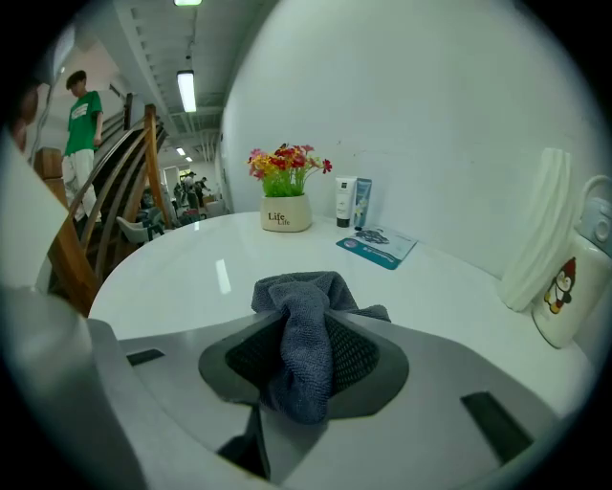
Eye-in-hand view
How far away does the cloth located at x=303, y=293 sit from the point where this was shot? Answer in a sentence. The cloth located at x=303, y=293 sits 10.3 cm from the camera.
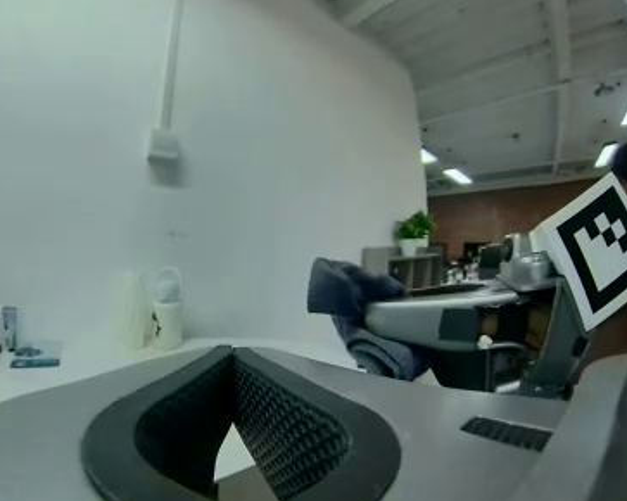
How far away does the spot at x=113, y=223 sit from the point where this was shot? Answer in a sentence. The spot at x=113, y=223 sits 55.9 cm from the camera.
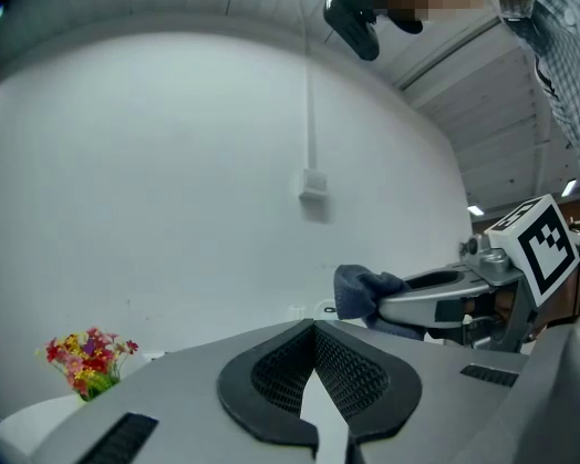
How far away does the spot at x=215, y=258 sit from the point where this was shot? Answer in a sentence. The spot at x=215, y=258 sits 42.7 cm from the camera.
